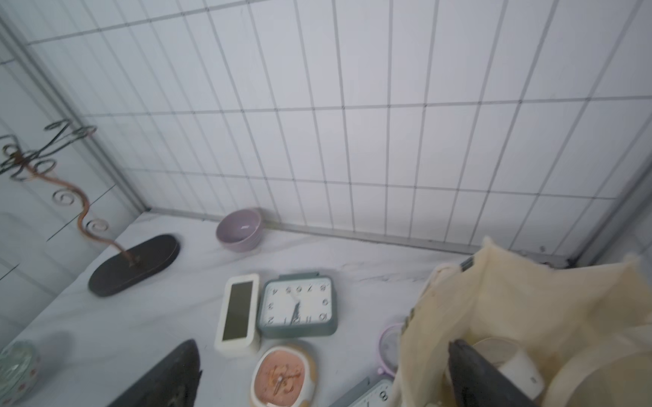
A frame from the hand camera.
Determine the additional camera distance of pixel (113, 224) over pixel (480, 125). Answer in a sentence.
Pixel (113, 224) is farther by 39.6 cm.
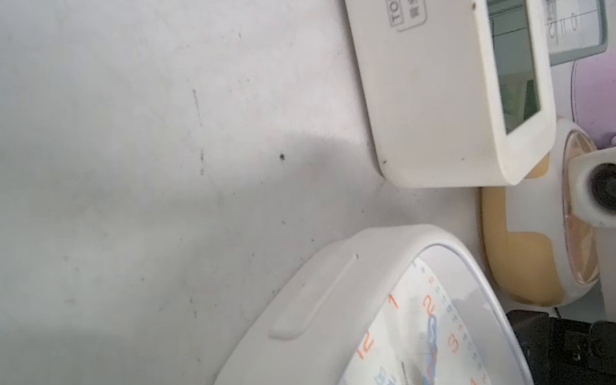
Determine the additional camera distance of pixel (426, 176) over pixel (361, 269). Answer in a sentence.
Pixel (426, 176) is farther by 4.3 cm.
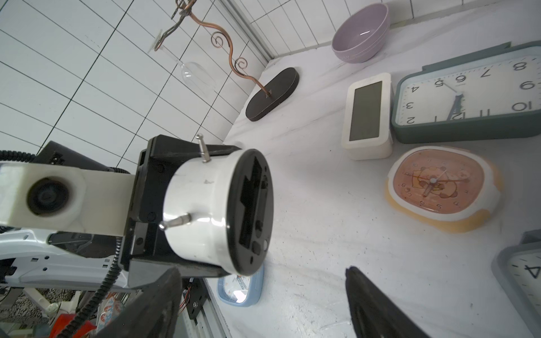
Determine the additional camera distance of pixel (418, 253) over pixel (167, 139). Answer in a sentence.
Pixel (418, 253) is farther by 8.1 cm.
